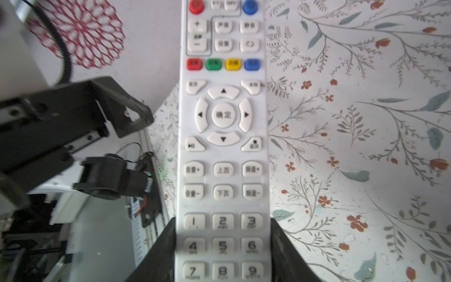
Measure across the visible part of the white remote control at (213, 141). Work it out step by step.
Real size ≈ 4.6 cm
Edges: (178, 141), (267, 141)
Size in pixels = 267 - 178 = 89 px
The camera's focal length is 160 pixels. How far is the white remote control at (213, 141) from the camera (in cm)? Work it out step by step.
Depth = focal length * real size / size in pixels = 160 * 4.6 / 89 = 8.3 cm
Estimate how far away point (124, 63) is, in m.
0.527
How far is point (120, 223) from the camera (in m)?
0.466
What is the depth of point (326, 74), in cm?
25.7
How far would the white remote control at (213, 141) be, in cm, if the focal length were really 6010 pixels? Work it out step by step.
Depth = focal length * real size / size in pixels = 6010 * 4.6 / 89 = 310.6 cm
